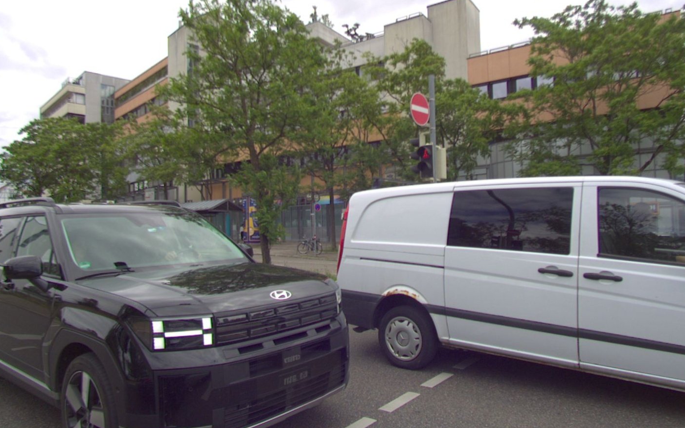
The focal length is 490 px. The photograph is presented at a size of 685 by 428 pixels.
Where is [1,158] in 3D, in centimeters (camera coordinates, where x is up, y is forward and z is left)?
(563, 5009, 3544)

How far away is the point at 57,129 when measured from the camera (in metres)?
50.3

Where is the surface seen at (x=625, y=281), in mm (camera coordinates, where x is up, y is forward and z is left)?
(-503, 3788, -2167)

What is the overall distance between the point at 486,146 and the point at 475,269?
2112 cm

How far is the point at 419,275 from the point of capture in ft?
15.9

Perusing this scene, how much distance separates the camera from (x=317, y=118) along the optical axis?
11.7 metres

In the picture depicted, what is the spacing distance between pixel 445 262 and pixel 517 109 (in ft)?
79.0

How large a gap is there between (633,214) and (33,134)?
5850cm

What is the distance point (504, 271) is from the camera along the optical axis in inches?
172

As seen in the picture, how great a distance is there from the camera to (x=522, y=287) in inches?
166

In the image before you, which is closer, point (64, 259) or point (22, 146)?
point (64, 259)

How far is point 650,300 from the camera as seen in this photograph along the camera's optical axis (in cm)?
367

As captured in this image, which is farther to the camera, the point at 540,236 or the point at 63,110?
the point at 63,110

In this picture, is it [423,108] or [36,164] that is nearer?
[423,108]

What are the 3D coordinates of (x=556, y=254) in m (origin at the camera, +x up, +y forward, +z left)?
(-0.33, 4.16, -1.80)

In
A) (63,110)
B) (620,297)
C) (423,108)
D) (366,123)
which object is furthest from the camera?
(63,110)

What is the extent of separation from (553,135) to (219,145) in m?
23.0

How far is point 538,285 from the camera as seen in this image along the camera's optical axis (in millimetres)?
4125

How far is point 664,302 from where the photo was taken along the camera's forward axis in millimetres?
3604

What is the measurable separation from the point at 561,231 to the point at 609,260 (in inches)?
22.7

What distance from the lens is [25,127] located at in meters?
48.2

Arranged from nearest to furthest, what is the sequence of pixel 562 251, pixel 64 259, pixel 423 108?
pixel 562 251 → pixel 64 259 → pixel 423 108

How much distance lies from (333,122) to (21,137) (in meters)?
49.4
